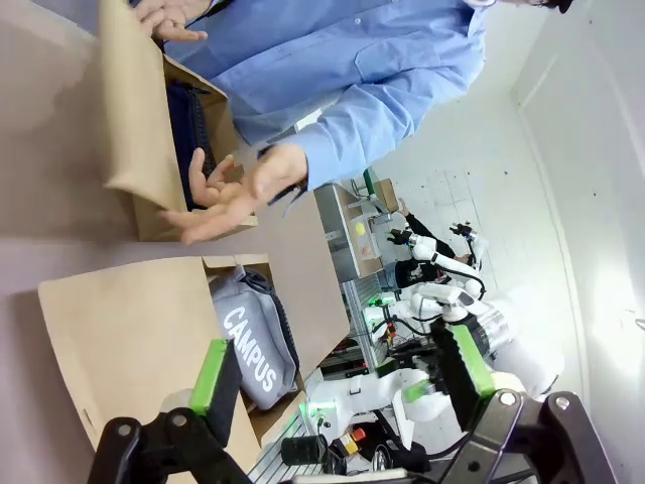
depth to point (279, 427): 45.2 centimetres
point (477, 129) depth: 326.2 centimetres
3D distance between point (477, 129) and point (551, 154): 78.6 centimetres
